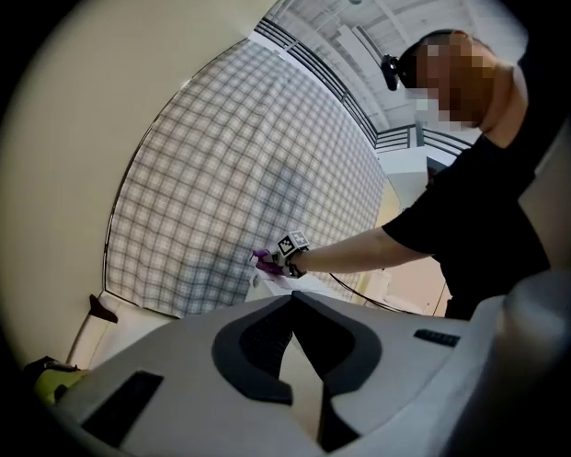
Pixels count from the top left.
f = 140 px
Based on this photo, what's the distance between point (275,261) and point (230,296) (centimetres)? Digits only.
39.7

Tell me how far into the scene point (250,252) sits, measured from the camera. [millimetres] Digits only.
704

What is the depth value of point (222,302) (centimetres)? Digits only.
66.6

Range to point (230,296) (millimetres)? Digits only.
679

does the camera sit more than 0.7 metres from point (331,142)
Yep.

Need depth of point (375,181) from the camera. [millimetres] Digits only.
1328

